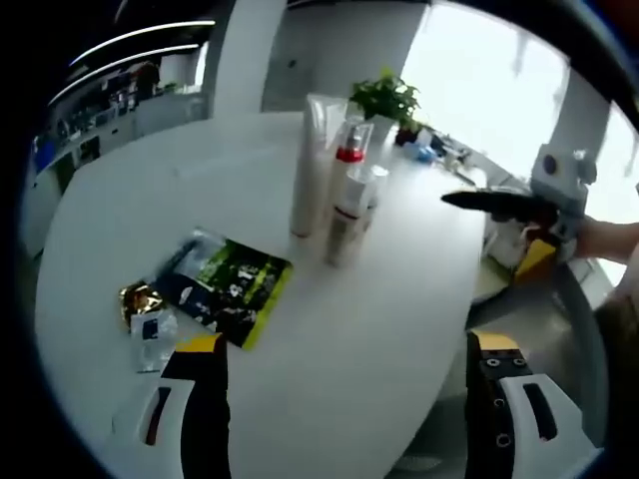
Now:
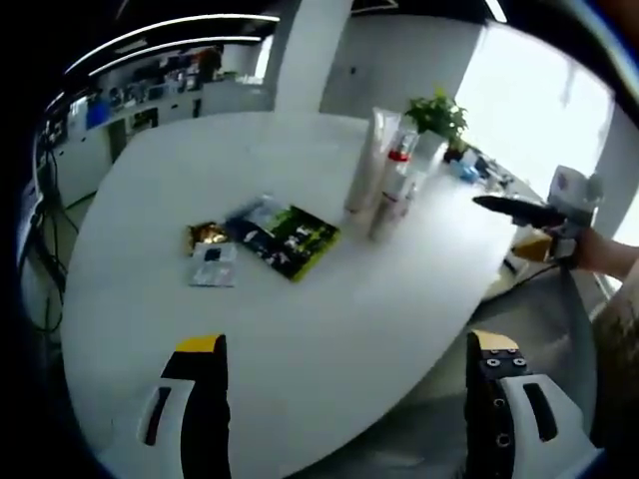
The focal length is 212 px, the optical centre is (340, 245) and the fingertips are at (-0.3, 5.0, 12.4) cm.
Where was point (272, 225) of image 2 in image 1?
[208, 273]
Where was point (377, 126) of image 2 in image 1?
[317, 117]
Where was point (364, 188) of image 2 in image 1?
[311, 202]
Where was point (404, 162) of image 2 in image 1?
[358, 161]
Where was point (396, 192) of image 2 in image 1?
[355, 205]
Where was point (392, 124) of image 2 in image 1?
[337, 114]
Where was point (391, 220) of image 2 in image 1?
[353, 238]
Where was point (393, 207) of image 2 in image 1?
[354, 224]
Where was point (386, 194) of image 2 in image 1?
[341, 210]
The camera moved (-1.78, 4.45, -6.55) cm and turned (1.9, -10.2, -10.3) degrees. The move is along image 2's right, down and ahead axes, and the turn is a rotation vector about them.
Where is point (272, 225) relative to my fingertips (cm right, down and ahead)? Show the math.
Same point in image 1: (208, 273)
Lens distortion: large, but it has little effect on this depth
Corrected for the turn = (208, 273) rotated by (-1.9, 10.2, 10.3) degrees = (252, 259)
Disparity in y = 259 - 225 = 34 px
Pixels from centre = 259 - 245 = 14 px
Depth = (focal length * move down - pixels from centre * move ahead) / disparity = (212 * 4.45 - 14 * (-6.55)) / 34 = (943.4 - (-91.7)) / 34 = 1035.1 / 34 = 30.4 cm
Right of the camera: about -10.0 cm
Down from the camera: about -3.0 cm
Offset = (right, down, depth) - fingertips = (-10.0, -3.0, 30.4) - (-0.3, 5.0, 12.4) = (-9.7, -8.0, 18.0) cm
Between the fingers? no
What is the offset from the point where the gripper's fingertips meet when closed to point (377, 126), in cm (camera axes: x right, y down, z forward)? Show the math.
Same point in image 1: (317, 117)
Lens distortion: too large to triangulate
Estimated depth: about 22.7 cm
Right of the camera: about 4.6 cm
Down from the camera: about -14.6 cm
Offset = (right, down, depth) - fingertips = (4.6, -14.6, 22.7) - (-0.3, 5.0, 12.4) = (4.9, -19.6, 10.3) cm
Between the fingers? no
